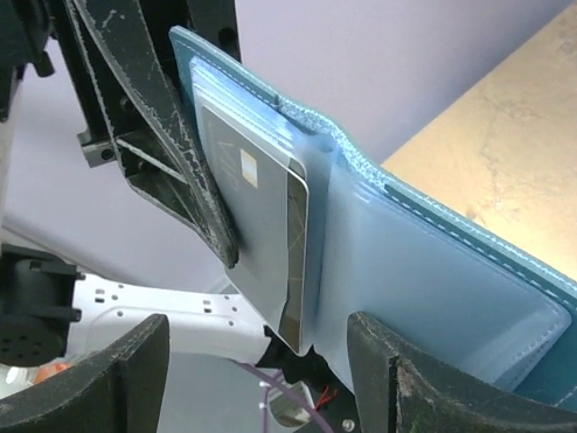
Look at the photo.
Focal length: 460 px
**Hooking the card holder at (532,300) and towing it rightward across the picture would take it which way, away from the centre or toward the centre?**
away from the centre

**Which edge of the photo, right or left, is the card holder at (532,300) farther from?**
left

